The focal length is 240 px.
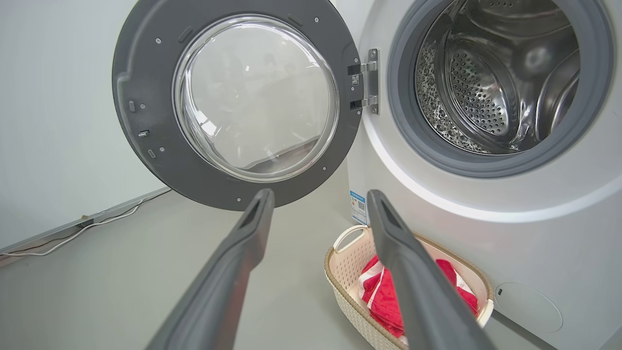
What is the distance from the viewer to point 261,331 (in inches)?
20.63

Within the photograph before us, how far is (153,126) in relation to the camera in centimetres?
37.1

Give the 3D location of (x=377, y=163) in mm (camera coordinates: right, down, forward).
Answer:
(166, -26, 569)

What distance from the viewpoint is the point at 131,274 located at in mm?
728

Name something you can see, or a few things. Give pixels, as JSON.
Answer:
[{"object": "cable", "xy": [73, 236]}]

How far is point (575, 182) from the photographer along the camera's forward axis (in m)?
0.295

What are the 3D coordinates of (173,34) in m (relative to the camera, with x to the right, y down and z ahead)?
(-0.189, -0.198, 0.335)

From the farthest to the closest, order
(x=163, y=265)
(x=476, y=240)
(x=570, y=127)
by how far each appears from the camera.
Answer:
(x=163, y=265) → (x=476, y=240) → (x=570, y=127)

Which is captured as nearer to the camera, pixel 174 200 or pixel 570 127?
pixel 570 127

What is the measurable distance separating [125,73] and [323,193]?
0.749 metres

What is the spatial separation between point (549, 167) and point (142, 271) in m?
0.994

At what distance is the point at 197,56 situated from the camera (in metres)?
0.341

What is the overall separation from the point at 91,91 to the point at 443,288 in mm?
1093

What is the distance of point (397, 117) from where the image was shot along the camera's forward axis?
18.74 inches

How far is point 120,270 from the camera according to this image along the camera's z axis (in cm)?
74.9

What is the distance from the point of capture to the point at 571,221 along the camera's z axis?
301mm

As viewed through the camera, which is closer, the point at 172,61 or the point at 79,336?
the point at 172,61

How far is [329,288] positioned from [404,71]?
507 mm
